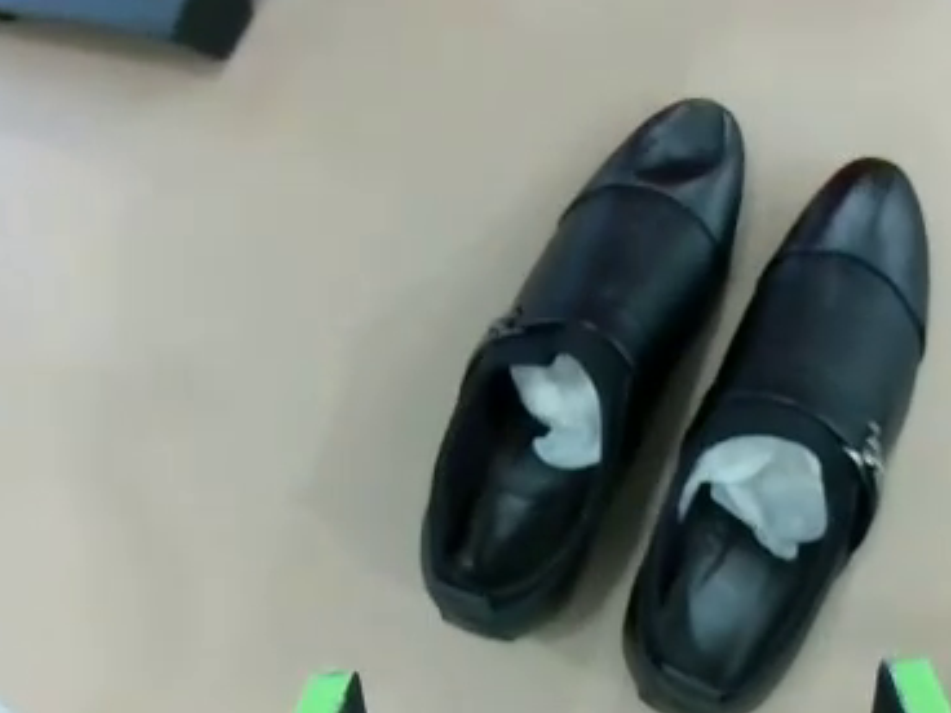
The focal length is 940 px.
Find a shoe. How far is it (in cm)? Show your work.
Location: (569, 373)
Opposite edges: (499, 319), (656, 400)
Apparent size = √((656 − 499)² + (400 − 319)²) = 177 px
Real size ≈ 7.3 cm
Distance = focal length × real size / apparent size = 940 × 7.3 / 177 = 38.8 cm
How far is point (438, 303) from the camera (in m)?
0.47
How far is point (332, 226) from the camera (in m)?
0.49
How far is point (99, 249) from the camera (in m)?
0.50
